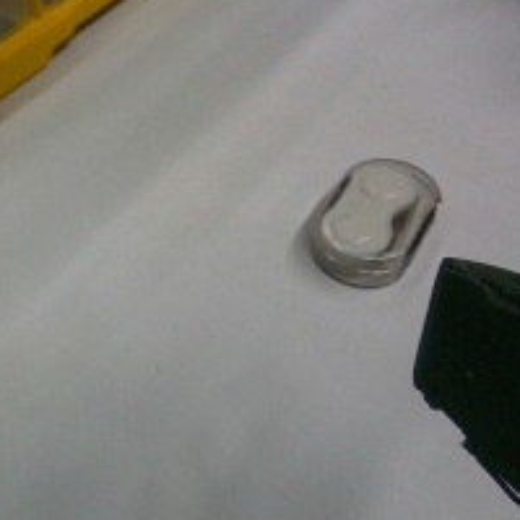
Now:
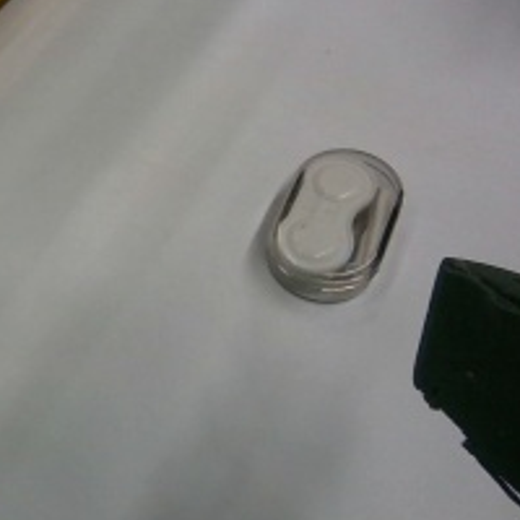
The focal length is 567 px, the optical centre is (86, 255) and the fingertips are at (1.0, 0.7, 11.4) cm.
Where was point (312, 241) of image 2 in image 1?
[354, 230]
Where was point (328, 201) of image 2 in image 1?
[372, 199]
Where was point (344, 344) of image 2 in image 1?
[374, 324]
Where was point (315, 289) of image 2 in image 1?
[353, 272]
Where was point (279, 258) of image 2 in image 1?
[322, 241]
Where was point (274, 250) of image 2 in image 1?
[318, 235]
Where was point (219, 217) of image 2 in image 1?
[271, 208]
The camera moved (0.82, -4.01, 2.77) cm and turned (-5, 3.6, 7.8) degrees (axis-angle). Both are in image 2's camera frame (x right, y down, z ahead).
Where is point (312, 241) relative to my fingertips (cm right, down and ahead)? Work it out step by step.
In image 1: (354, 230)
Lens distortion: small
With the camera's turn undone = (354, 230) rotated by (5, -3.6, -7.8) degrees = (305, 148)
Shift in y = 148 - 241 = -93 px
Pixels from centre = 148 - 255 = -107 px
Depth = (focal length * move down - pixels from centre * move ahead) / shift = (567 * (-4.01) - (-107) * 2.77) / (-93) = (-2273.67 - (-296.39)) / (-93) = -1977.28 / (-93) = 21.3 cm
Right of the camera = (x - centre x) * depth / focal length = (312 - 86) * 21.3 / 567 = 8.5 cm
Down from the camera = (y - centre y) * depth / focal length = (241 - 255) * 21.3 / 567 = -0.5 cm
Offset = (right, down, depth) - fingertips = (8.5, -0.5, 21.3) - (1.0, 0.7, 11.4) = (7.5, -1.2, 9.9) cm
Between the fingers? no
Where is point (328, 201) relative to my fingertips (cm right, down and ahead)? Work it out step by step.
In image 1: (372, 199)
Lens distortion: small
With the camera's turn undone = (372, 199) rotated by (5, -3.6, -7.8) degrees = (319, 115)
Shift in y = 115 - 201 = -86 px
Pixels from centre = 115 - 255 = -140 px
Depth = (focal length * move down - pixels from centre * move ahead) / shift = (567 * (-4.01) - (-140) * 2.77) / (-86) = (-2273.67 - (-387.8)) / (-86) = -1885.87 / (-86) = 21.9 cm
Right of the camera = (x - centre x) * depth / focal length = (328 - 86) * 21.9 / 567 = 9.3 cm
Down from the camera = (y - centre y) * depth / focal length = (201 - 255) * 21.9 / 567 = -2.1 cm
Offset = (right, down, depth) - fingertips = (9.3, -2.1, 21.9) - (1.0, 0.7, 11.4) = (8.3, -2.8, 10.5) cm
Between the fingers? no
